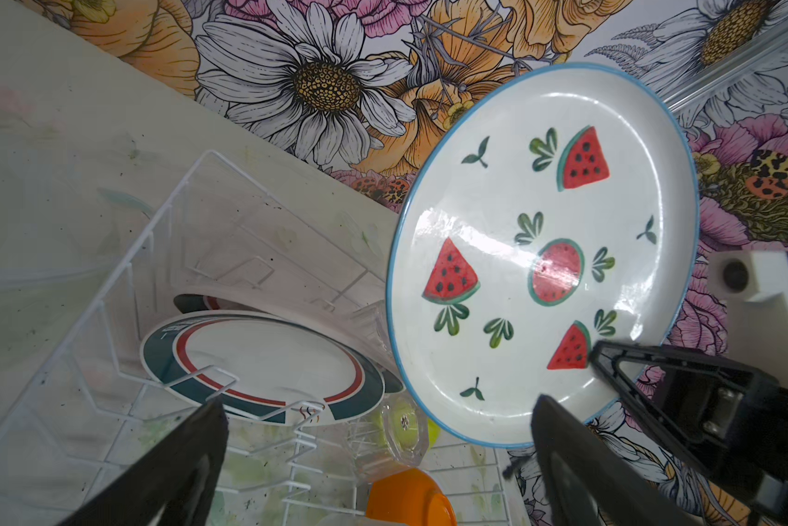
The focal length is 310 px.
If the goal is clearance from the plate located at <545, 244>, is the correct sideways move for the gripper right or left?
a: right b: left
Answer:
b
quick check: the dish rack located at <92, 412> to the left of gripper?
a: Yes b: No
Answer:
a
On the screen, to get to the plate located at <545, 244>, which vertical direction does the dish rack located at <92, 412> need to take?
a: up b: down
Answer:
a
